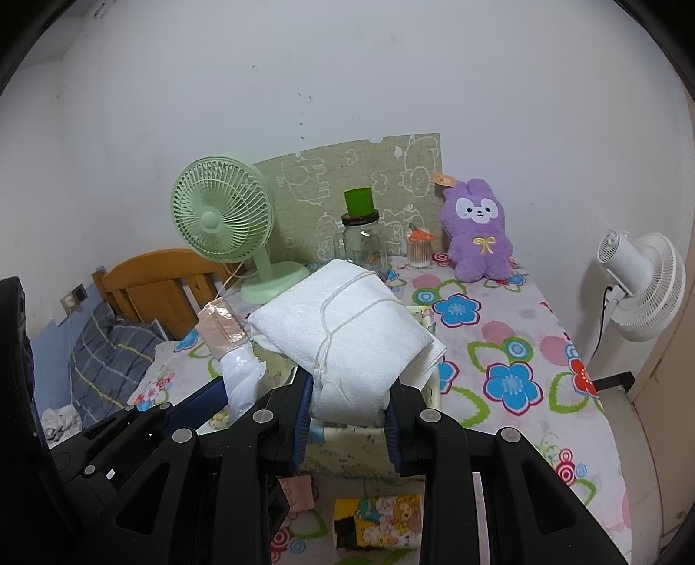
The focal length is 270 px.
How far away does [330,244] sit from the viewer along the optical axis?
2.186 feet

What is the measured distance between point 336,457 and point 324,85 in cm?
65.5

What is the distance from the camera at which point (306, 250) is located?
0.689m

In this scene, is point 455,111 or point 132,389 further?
point 132,389

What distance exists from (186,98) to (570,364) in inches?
39.56

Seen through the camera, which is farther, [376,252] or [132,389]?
[132,389]

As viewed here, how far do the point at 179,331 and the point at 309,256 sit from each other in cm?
68.3

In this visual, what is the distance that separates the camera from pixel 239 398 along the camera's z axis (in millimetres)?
142

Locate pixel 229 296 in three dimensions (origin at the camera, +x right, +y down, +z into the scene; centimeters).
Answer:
(-29.0, -0.4, 62.5)

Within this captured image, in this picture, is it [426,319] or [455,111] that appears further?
[455,111]

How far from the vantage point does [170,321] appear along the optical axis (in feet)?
3.014

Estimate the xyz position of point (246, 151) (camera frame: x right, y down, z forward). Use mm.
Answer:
(-247, -365, 563)

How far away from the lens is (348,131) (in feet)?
1.667

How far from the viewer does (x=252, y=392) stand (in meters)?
0.142

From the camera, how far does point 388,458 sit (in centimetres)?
18.4

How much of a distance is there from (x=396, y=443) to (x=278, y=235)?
2.200ft

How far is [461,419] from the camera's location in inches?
10.03

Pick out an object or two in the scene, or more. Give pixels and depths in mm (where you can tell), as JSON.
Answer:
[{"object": "striped pillow", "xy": [113, 357]}, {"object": "white standing fan", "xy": [639, 283]}, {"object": "roll", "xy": [230, 348], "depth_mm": 150}, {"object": "box", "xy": [428, 322]}, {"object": "wooden headboard", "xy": [161, 287], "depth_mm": 829}]
